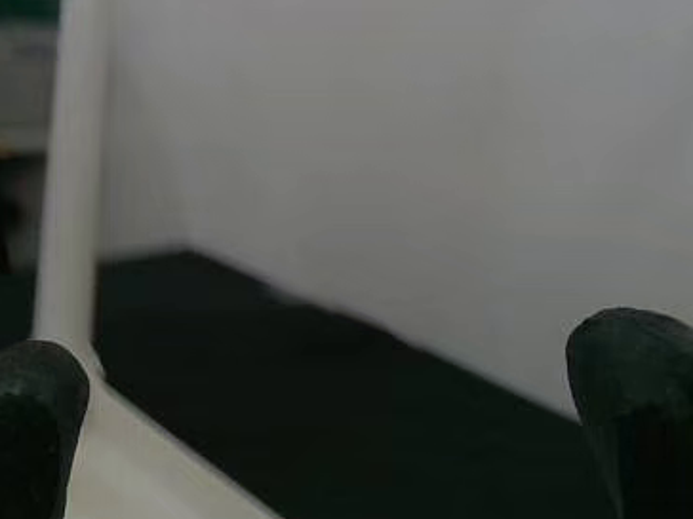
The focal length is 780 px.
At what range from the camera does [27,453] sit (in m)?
0.077

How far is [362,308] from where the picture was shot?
81.5 centimetres

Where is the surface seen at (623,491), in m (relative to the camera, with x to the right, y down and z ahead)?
(0.031, 0.026, 0.090)

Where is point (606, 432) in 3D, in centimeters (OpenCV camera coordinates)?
(3.0, 2.0, 9.4)

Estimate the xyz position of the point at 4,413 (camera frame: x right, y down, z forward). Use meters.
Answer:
(-0.034, 0.016, 0.075)

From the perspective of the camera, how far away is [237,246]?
90.1 cm

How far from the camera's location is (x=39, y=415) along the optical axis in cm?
8.0

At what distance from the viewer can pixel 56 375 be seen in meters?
0.086

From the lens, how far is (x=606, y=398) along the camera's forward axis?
94 mm

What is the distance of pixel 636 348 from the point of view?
0.090 meters

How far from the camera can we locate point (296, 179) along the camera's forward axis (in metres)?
0.839

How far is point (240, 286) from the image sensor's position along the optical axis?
0.840 meters
